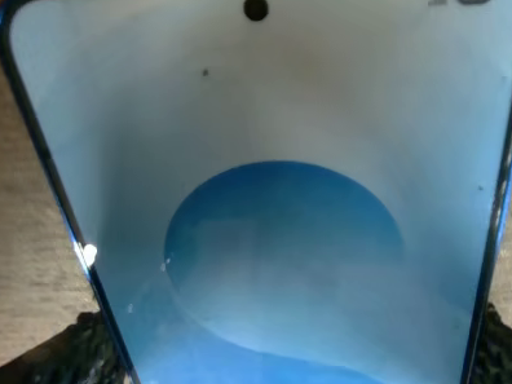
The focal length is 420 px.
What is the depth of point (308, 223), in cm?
6.9
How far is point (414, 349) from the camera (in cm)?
8.2
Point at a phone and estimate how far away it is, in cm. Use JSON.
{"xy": [273, 105], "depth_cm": 6.0}
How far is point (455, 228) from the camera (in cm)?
6.9
